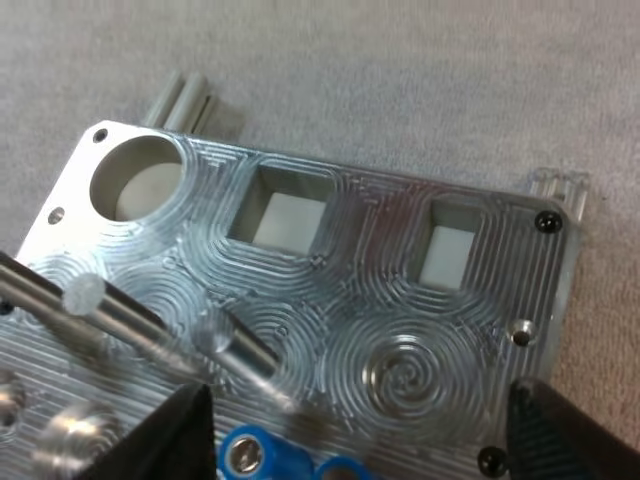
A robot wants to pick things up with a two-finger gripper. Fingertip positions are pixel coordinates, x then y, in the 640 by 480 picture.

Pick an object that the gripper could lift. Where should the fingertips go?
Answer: [[211, 397], [276, 314]]

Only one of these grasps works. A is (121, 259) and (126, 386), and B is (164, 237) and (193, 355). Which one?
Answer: A

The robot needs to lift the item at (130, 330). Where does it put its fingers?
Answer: [[98, 362], [156, 280]]

